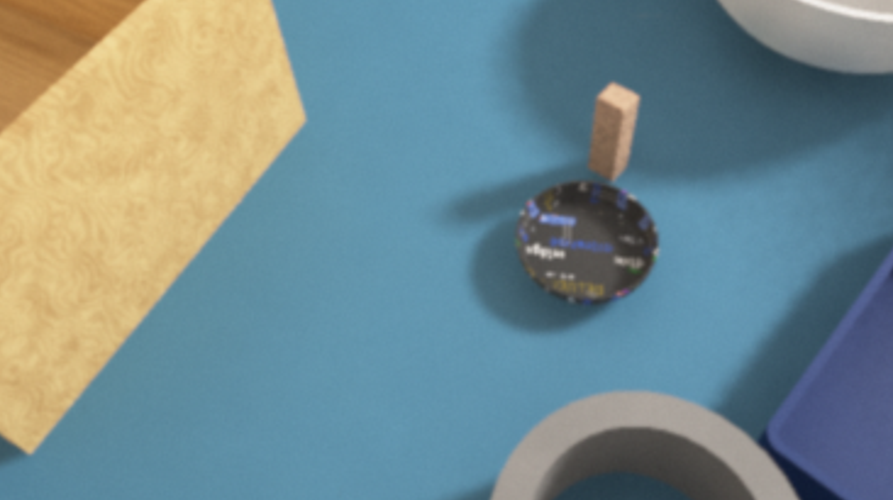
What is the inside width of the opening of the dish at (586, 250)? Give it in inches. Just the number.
2.4

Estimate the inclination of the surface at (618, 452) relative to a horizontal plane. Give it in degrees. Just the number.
90

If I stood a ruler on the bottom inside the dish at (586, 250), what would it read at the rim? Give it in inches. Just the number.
0.4

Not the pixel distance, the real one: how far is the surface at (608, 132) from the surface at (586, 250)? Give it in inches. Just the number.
2.1

